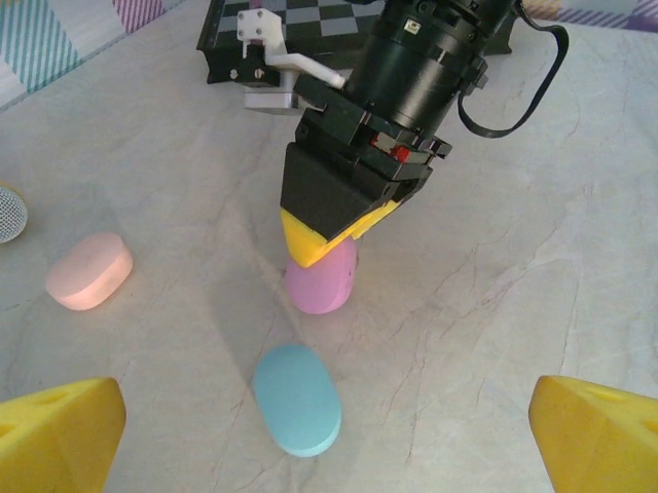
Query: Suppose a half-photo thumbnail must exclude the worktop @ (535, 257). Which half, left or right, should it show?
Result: left
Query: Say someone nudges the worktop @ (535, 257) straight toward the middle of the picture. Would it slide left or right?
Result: left
